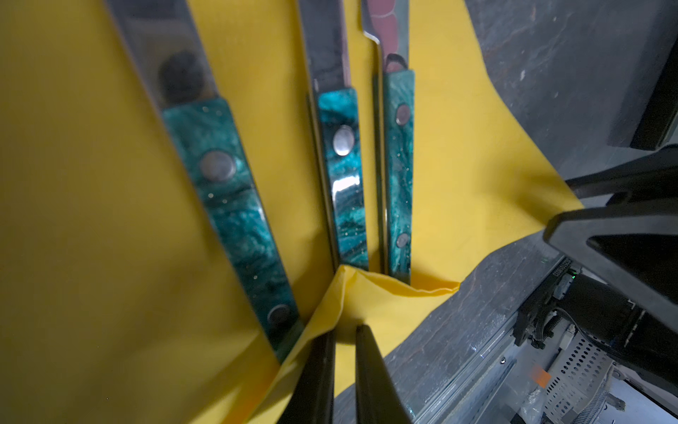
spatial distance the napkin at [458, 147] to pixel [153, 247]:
4.5 inches
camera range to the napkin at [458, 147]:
4.1 inches
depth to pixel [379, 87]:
2.9 inches
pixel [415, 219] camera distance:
4.1 inches
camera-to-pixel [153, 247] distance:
2.3 inches
